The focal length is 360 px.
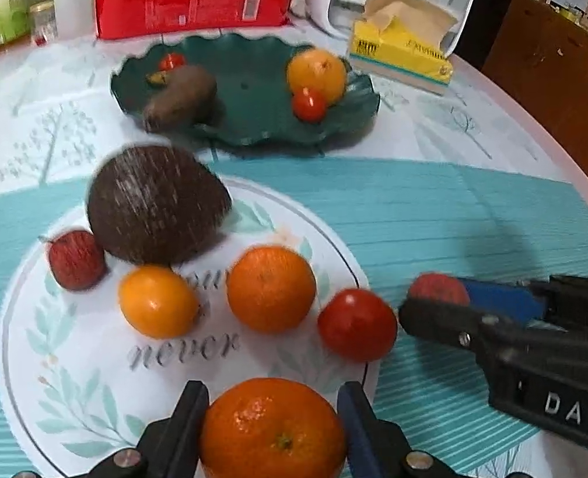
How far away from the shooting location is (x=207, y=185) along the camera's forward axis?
0.550 feet

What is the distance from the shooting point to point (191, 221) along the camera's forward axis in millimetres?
160

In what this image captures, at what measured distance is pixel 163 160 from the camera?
0.156 m

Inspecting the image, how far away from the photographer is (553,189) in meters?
0.352

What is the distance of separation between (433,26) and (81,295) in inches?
19.70

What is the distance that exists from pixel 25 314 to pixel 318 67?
283 mm

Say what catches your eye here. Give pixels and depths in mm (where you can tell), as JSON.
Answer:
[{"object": "green wavy plate", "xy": [247, 131]}, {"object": "large orange tangerine", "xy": [273, 446], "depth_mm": 83}, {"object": "dark banana", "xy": [180, 97], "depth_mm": 200}, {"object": "small red fruit", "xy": [76, 268], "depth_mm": 149}, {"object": "avocado", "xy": [157, 205], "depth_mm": 150}, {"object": "tomato", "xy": [356, 323], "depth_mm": 151}]

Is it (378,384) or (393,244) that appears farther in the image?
(393,244)

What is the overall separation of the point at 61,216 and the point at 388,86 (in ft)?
1.242

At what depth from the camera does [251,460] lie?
81mm

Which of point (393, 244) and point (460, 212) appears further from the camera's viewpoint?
point (460, 212)

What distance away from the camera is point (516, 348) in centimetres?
9.6

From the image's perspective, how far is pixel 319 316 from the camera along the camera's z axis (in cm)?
16.3

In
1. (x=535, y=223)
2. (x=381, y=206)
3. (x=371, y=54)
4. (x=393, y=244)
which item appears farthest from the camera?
(x=371, y=54)

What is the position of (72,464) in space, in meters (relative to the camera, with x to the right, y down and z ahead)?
(-0.093, 0.091, 0.106)

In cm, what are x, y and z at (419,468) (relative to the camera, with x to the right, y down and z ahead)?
(3.0, 5.0, 6.5)

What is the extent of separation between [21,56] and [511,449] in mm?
710

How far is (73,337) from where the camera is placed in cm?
14.4
